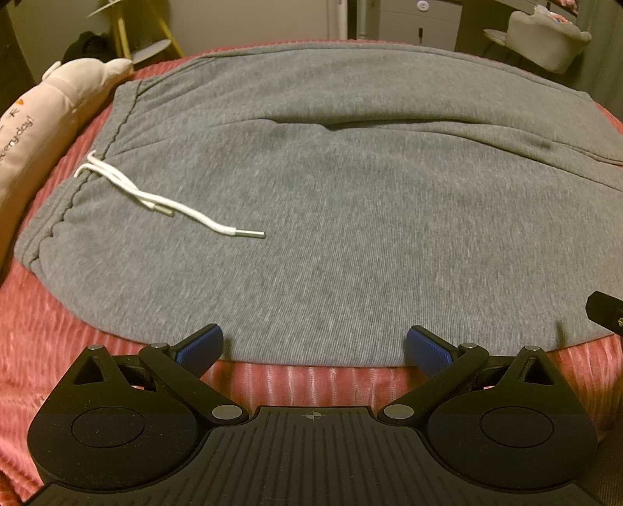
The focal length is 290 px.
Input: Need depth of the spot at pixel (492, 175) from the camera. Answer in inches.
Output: 9.6 in.
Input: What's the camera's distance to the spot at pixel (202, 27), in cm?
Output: 128.2 cm.
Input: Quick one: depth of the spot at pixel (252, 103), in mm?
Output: 298 mm.
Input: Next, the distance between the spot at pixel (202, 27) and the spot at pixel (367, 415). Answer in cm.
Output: 203.1 cm.
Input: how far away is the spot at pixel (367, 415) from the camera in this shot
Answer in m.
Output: 0.061 m.
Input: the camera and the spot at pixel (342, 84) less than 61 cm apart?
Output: Yes.
